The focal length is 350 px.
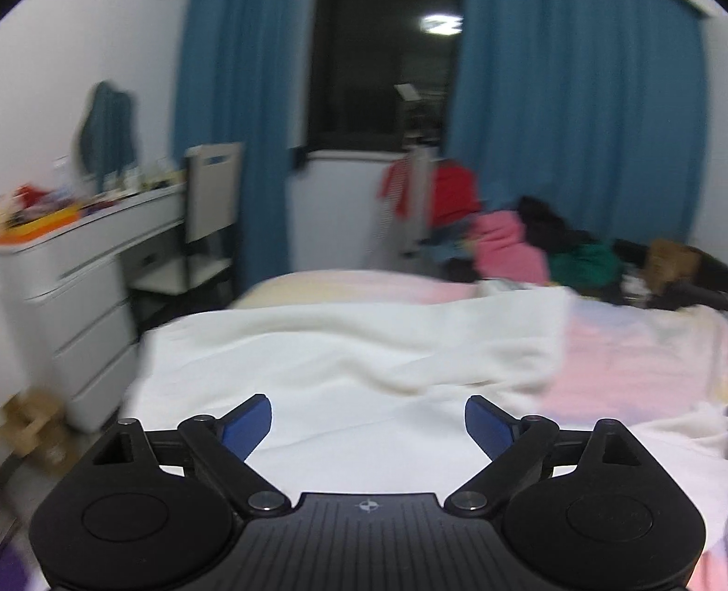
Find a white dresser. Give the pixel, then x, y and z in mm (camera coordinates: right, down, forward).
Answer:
(83, 290), at (-916, -34, 860)

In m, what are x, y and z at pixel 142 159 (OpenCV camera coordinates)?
(-1.164, -0.741, 1.464)

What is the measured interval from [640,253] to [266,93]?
218.9 cm

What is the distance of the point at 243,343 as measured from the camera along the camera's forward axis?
42.2 centimetres

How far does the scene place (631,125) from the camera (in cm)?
127.6

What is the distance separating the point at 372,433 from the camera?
336mm

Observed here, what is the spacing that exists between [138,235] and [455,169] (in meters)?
1.295

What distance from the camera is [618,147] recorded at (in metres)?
1.369

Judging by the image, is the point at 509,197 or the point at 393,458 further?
the point at 509,197

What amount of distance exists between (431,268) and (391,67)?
3.641ft

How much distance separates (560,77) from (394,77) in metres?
0.886

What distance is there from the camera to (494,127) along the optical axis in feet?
4.869

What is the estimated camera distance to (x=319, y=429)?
0.360 metres

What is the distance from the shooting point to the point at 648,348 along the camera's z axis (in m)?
0.543

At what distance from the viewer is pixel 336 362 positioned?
43.6 centimetres

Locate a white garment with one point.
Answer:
[347,346]

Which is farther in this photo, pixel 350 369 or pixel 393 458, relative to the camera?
pixel 350 369

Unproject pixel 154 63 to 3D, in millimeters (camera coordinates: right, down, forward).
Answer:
(-1113, -1268, 1287)
